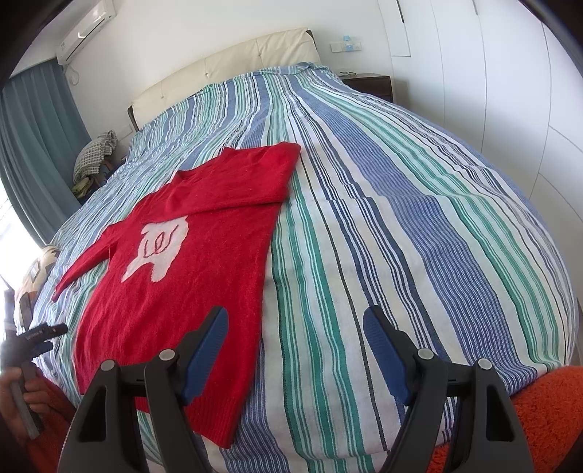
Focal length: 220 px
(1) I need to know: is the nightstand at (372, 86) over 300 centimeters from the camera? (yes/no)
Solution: No.
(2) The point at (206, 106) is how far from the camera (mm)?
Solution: 1207 millimeters.
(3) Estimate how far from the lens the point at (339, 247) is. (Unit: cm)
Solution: 20.8 centimeters.
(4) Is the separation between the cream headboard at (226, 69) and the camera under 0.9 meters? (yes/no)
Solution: No.
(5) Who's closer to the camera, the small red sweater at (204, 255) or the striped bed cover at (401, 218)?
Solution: The striped bed cover.
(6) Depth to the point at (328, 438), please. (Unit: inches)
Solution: 4.3 inches.
